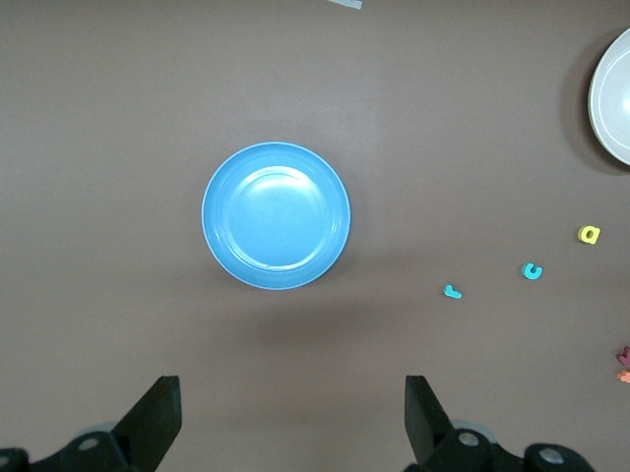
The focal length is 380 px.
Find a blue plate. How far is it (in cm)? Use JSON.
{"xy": [277, 206], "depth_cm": 52.4}
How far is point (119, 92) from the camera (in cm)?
50.3
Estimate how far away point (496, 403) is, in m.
0.579
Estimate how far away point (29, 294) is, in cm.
53.8
